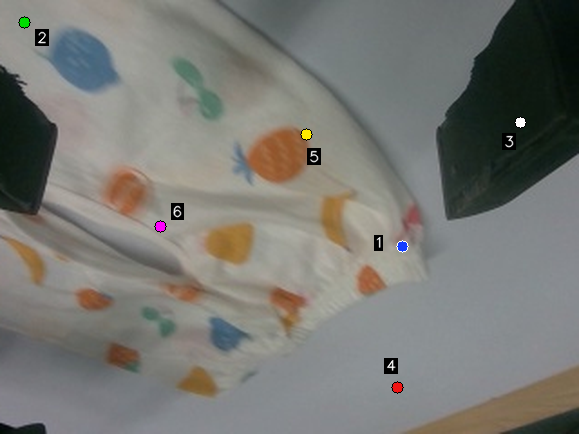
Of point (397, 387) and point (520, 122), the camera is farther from point (397, 387).
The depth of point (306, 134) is 181 mm.
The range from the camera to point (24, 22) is 165 mm.
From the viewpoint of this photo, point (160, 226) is 217 mm away.
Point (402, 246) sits 211 mm from the camera.
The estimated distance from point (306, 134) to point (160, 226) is 97 mm.
